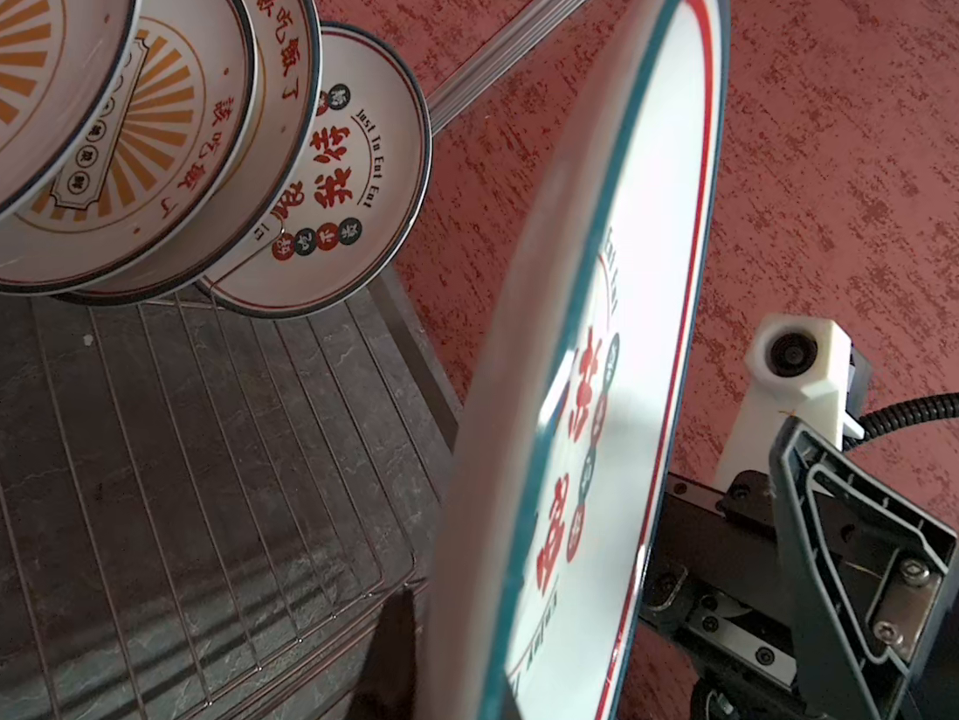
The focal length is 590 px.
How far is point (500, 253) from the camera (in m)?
0.792
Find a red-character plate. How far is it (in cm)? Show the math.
Position in the image: (329, 235)
Edges: (274, 318), (399, 59)
Apparent size = √((399 − 274)² + (318 − 59)²) = 288 px
Actual size ≈ 17.9 cm
Depth = focal length × actual size / apparent size = 590 × 17.9 / 288 = 36.7 cm
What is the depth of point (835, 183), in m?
0.627
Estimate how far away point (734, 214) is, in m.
0.668
